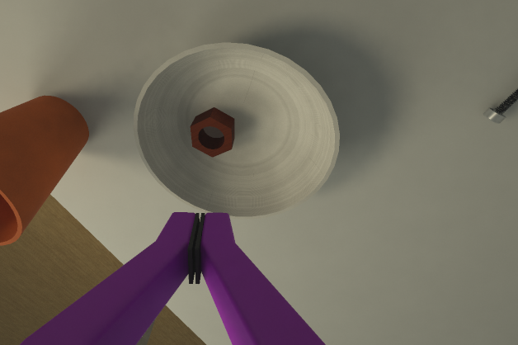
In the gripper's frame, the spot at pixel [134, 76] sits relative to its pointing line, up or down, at 4.9 cm up.
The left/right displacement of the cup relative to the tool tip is 13.1 cm left.
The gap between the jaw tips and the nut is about 13.8 cm.
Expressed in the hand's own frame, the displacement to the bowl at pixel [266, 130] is 4.0 cm right, 0.7 cm up and 13.6 cm forward.
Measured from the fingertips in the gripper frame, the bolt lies 19.6 cm right, 3.8 cm up and 9.8 cm forward.
